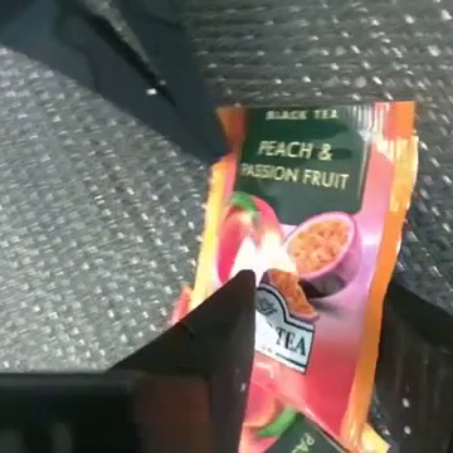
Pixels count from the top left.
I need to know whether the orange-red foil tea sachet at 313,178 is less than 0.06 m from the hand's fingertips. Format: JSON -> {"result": true}
